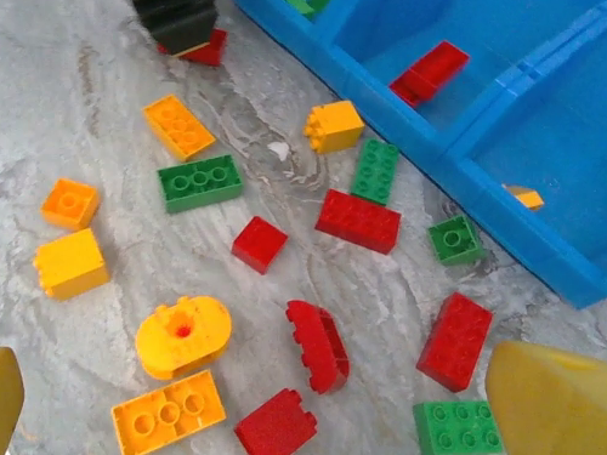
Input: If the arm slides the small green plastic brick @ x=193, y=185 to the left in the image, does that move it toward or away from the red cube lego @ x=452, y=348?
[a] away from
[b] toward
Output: a
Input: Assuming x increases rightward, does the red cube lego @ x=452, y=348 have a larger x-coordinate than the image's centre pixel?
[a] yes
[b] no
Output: a
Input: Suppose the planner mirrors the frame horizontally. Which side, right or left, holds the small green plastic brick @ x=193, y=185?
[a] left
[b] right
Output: b
